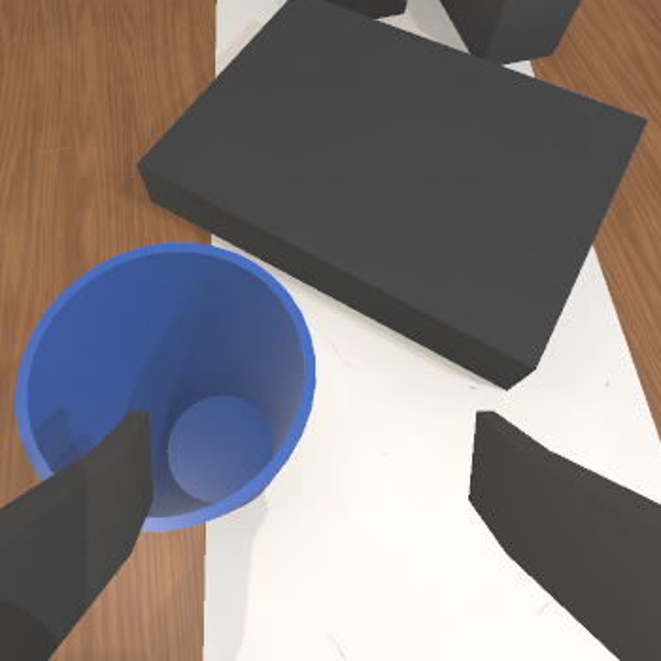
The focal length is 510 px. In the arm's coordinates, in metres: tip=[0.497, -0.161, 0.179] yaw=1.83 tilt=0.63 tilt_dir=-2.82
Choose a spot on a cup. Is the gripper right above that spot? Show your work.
Cup: pixel (176, 365)
Going straight down, the gripper lands at: (303, 499)
Error right in the picture ≈ -0.050 m
Error up in the picture ≈ 0.047 m
Picture right, in the arm's axes = (cos(yaw), sin(yaw)) = (cos(1.83), sin(1.83)) = (-0.256, 0.967)
Picture up, in the arm's axes = (-sin(yaw), cos(yaw)) = (-0.967, -0.256)
Move = error right * picture right + error up * picture up = -0.050 * (-0.256, 0.967) + 0.047 * (-0.967, -0.256) = (-0.033, -0.060) m
New position = tip + move = (0.497, -0.161) + (-0.033, -0.060) = (0.464, -0.221) m
Distance to move = sqrt((-0.033)^2 + (-0.060)^2) = 0.068 m
Lined up (within 0.02 m)? 0.068 >= 0.02, so no
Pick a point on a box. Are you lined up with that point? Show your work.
Box: pixel (401, 180)
Going straight down, the gripper lands at: (303, 499)
Error right in the picture ≈ 0.051 m
Error up in the picture ≈ 0.146 m
Picture right, in the arm's axes = (cos(yaw), sin(yaw)) = (cos(1.83), sin(1.83)) = (-0.256, 0.967)
Picture up, in the arm's axes = (-sin(yaw), cos(yaw)) = (-0.967, -0.256)
Move = error right * picture right + error up * picture up = 0.051 * (-0.256, 0.967) + 0.146 * (-0.967, -0.256) = (-0.154, 0.012) m
New position = tip + move = (0.497, -0.161) + (-0.154, 0.012) = (0.343, -0.149) m
Distance to move = sqrt((-0.154)^2 + 0.012^2) = 0.154 m
Lined up (within 0.02 m)? 0.154 >= 0.02, so no
